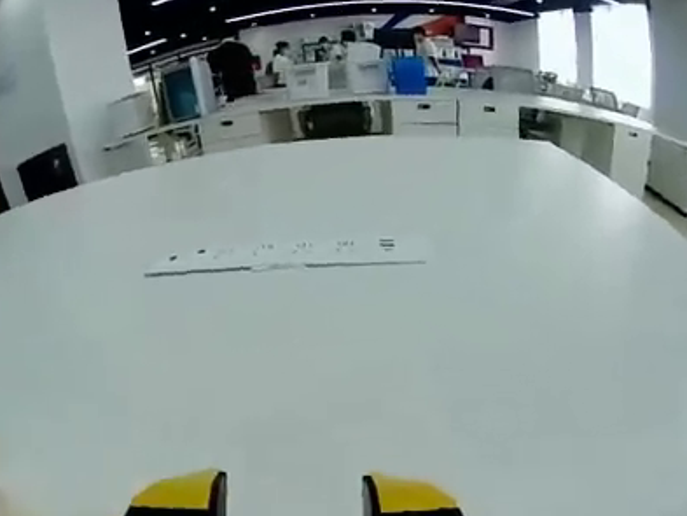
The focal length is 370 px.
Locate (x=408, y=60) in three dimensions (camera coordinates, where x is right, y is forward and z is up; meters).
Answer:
(0.421, 2.005, 1.208)

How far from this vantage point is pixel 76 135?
212.6cm

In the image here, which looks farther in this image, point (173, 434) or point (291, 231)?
point (291, 231)

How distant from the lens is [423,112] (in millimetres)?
2030

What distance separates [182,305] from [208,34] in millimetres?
7344

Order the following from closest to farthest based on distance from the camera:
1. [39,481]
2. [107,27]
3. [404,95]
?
[39,481]
[404,95]
[107,27]

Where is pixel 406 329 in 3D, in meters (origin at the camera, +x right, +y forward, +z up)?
(0.046, 0.259, -0.050)

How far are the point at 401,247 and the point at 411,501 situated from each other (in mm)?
298

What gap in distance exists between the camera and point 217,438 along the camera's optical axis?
0.18m

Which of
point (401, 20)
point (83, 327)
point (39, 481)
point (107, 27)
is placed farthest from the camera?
point (401, 20)

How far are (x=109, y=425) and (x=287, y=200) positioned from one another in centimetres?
38.3

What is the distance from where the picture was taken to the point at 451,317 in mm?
267

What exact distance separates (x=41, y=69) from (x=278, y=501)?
10.230ft

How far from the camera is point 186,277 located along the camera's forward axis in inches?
13.79

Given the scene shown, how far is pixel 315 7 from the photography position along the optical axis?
590.4 cm

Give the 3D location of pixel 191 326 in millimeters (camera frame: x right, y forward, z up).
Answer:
(-123, 278, -54)

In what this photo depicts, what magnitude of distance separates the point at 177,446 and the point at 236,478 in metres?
0.04

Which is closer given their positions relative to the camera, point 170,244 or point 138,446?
point 138,446

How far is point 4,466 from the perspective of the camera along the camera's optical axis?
14.3 cm

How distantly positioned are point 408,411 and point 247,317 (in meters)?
0.15

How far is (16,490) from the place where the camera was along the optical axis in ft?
0.43

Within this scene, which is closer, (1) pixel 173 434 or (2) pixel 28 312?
(1) pixel 173 434

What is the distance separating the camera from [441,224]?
1.336ft
